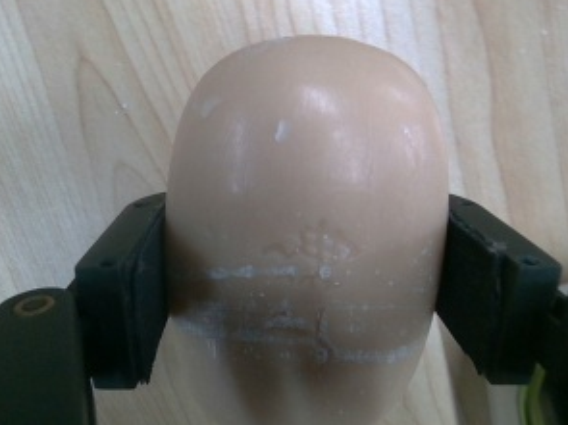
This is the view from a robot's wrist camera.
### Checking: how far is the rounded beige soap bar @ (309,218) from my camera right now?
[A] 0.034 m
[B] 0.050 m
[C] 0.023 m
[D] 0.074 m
D

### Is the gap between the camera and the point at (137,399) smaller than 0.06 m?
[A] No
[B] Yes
A

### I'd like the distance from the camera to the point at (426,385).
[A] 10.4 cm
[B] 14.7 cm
B

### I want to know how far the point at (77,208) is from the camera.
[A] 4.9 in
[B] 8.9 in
A

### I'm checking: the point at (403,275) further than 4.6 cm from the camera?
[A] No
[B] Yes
B

